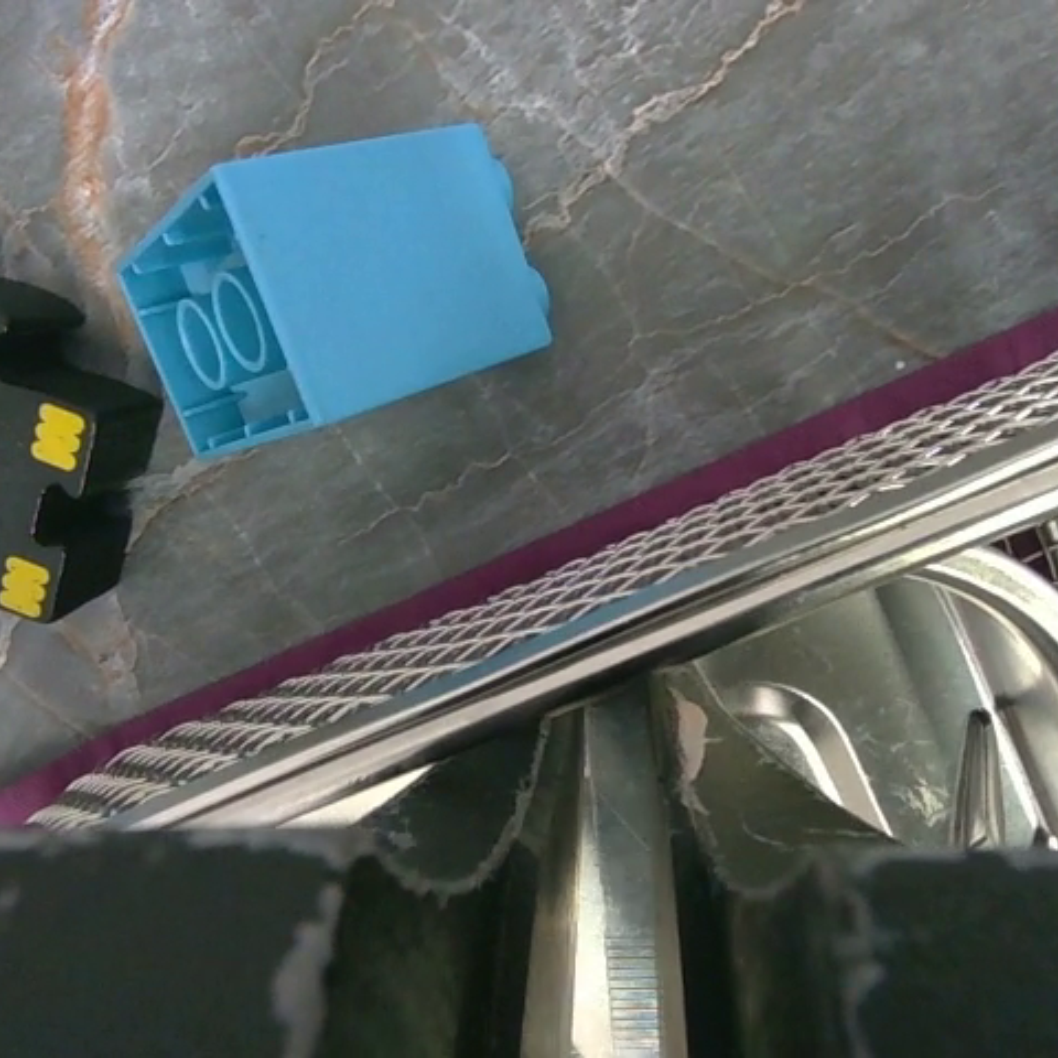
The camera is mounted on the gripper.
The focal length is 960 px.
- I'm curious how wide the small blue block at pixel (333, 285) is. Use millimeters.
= 31
